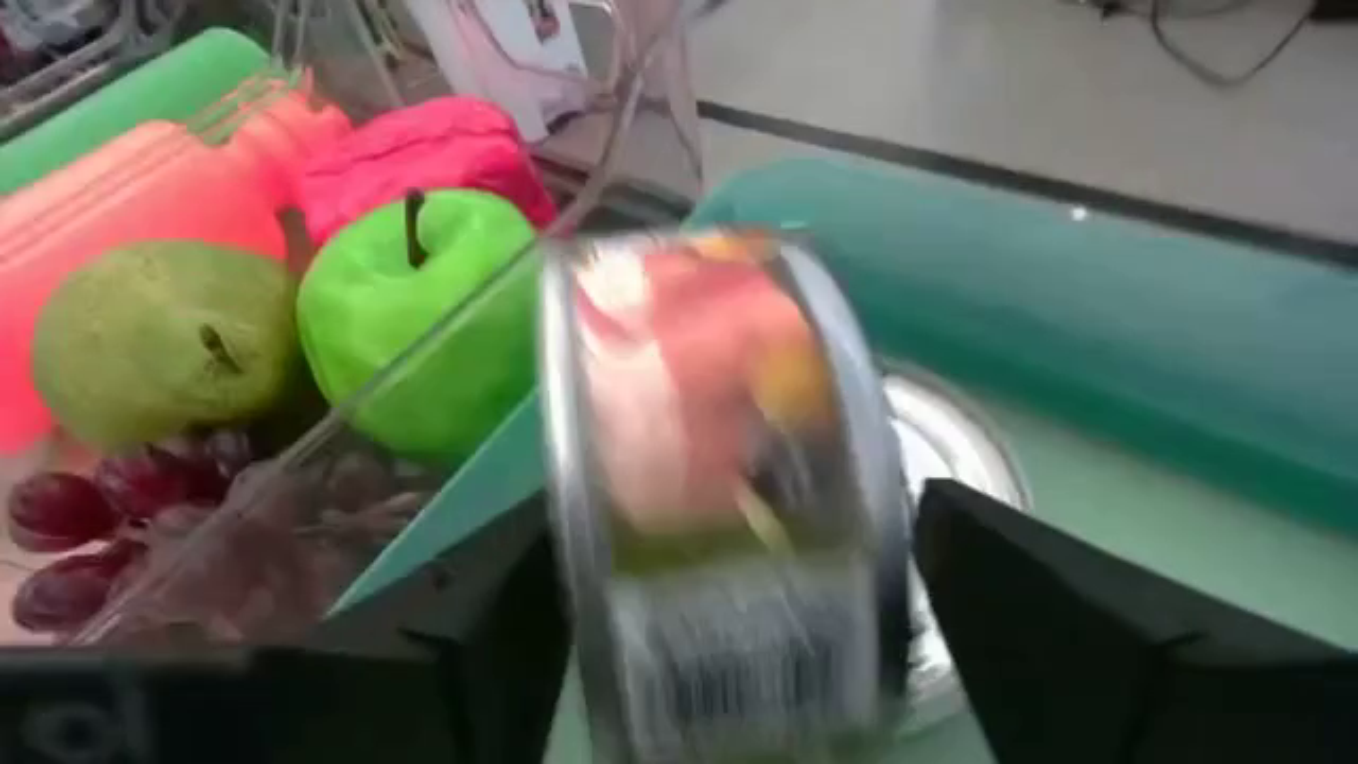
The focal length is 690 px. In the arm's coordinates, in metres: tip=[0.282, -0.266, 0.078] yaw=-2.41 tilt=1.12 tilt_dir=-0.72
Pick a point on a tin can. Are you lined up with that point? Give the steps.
Tin can: at (722, 499)
Spot straight below the gripper: (748, 505)
Gap right in the image ≈ 0.001 m
Gap up in the image ≈ -0.017 m
Image right, in the arm's axes = (cos(yaw), sin(yaw)) = (cos(-2.41), sin(-2.41)) = (-0.744, -0.668)
Image up, in the arm's axes = (-sin(yaw), cos(yaw)) = (0.668, -0.744)
Move = gap right × image right + gap up × image up = 0.001 × (-0.744, -0.668) + (-0.017) × (0.668, -0.744) = (-0.012, 0.012) m
New position = tip + move = (0.282, -0.266) + (-0.012, 0.012) = (0.270, -0.254) m
Length of the move = √((-0.012)² + 0.012²) = 0.017 m
Lined up (within 0.02 m)? 0.017 < 0.02, so yes
